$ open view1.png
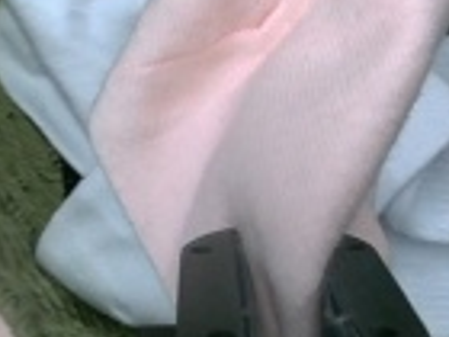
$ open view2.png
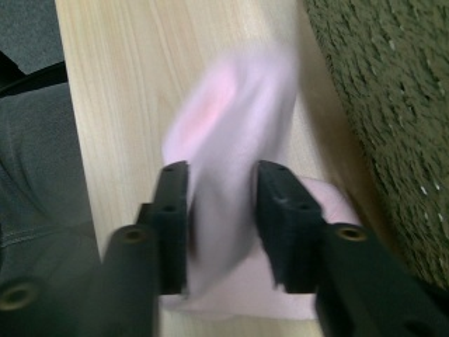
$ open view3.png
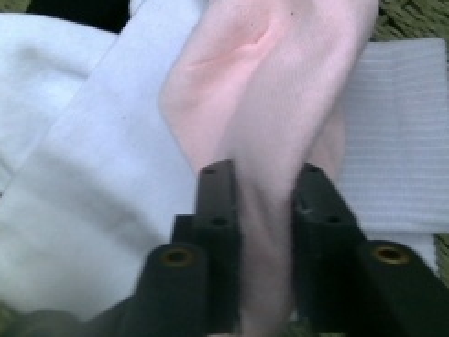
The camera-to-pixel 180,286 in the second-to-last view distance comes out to seventy-eight millimetres.
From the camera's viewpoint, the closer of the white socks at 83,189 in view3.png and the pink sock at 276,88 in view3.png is the pink sock.
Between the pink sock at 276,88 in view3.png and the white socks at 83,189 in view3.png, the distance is eighty-six millimetres.
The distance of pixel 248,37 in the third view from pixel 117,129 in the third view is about sixty-one millimetres.
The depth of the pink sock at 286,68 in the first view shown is one hundred seven millimetres.
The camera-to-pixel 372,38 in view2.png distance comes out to one hundred forty millimetres.
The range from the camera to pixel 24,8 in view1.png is two hundred forty-three millimetres.
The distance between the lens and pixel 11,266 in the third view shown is one hundred forty-eight millimetres.
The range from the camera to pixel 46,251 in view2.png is three hundred thirteen millimetres.
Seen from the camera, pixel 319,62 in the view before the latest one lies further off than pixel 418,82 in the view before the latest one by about eighty-six millimetres.
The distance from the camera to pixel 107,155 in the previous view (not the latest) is two hundred eighteen millimetres.
